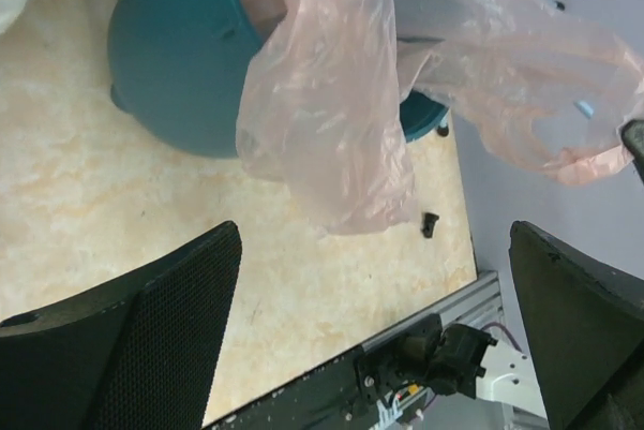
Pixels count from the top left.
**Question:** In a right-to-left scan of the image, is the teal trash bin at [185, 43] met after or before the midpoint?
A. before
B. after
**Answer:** B

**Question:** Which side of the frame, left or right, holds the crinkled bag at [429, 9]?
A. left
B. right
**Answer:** B

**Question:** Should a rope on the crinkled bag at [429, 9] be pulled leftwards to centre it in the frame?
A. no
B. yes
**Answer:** B

